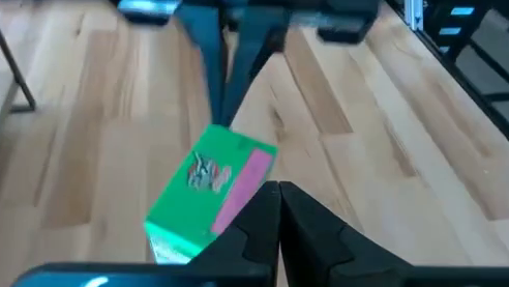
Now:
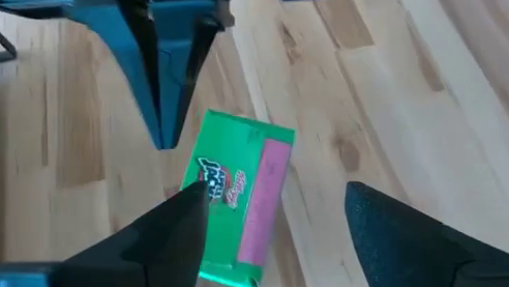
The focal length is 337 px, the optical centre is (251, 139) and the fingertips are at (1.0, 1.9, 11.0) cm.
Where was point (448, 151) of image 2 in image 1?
[421, 229]
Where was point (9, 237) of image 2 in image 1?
out of view
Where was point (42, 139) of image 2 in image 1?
[38, 184]
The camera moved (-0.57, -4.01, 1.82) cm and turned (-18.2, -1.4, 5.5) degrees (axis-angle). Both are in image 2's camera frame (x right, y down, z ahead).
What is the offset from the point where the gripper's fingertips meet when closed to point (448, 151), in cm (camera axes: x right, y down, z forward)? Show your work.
In image 1: (421, 229)
Lens distortion: small
Corrected for the turn = (421, 229) rotated by (18.2, 1.4, -5.5) degrees = (430, 104)
Parallax in y = 104 - 151 = -47 px
Pixels from centre = 104 - 139 = -35 px
Depth = (focal length * move down - pixels from centre * move ahead) / parallax = (337 * (-4.01) - (-35) * 1.82) / (-47) = (-1351.37 - (-63.7)) / (-47) = -1287.67 / (-47) = 27.4 cm
Right of the camera ~ 16.2 cm
Down from the camera ~ 1.0 cm
From the fingertips = (right, down, depth) - fingertips = (16.2, 1.0, 27.4) - (1.0, 1.9, 11.0) = (15.2, -0.9, 16.4) cm
Is that point where the fingertips would close? no
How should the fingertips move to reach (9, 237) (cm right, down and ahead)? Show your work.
In image 1: out of view, so can't triangulate
Depth ~ 24.8 cm
Right of the camera ~ -18.1 cm
Down from the camera ~ 7.3 cm
From the fingertips = (right, down, depth) - fingertips = (-18.1, 7.3, 24.8) - (1.0, 1.9, 11.0) = (-19.1, 5.4, 13.8) cm
Is that point where the fingertips would close? no
